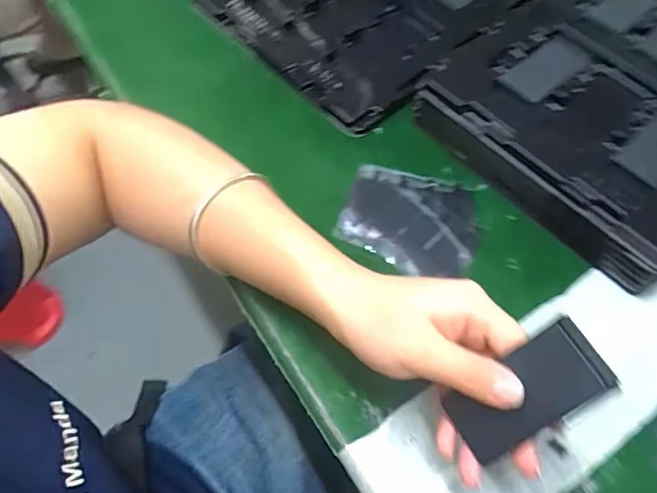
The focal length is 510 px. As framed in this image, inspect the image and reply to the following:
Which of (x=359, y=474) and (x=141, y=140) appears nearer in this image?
(x=359, y=474)

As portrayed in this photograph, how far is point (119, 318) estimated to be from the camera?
33.12 inches

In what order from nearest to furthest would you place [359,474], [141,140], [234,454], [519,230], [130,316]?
[359,474] < [141,140] < [519,230] < [234,454] < [130,316]

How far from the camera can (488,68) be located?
15.10 inches

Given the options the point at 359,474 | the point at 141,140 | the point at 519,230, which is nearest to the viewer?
the point at 359,474

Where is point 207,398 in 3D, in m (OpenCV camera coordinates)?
(-0.118, 0.152, 0.531)

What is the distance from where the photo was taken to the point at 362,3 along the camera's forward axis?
48.6 centimetres

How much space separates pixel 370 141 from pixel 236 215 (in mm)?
153

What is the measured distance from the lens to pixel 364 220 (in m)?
0.368

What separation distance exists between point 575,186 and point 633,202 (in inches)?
1.50

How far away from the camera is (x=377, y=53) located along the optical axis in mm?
441

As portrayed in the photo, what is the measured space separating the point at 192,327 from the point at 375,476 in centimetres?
61.9

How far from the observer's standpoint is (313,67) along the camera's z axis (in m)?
0.433

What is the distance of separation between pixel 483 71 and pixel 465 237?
0.130 metres

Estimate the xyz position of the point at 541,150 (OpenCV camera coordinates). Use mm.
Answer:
(150, -68, 341)

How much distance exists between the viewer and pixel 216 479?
0.473m

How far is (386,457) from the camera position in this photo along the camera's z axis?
29.4 centimetres

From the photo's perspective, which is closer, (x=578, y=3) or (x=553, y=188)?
(x=553, y=188)

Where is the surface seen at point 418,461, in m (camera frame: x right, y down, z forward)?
(0.053, 0.125, 0.291)

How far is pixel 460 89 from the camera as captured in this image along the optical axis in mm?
365

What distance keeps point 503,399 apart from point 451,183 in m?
0.197

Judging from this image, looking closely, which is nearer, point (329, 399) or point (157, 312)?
point (329, 399)

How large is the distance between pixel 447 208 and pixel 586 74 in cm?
15.7
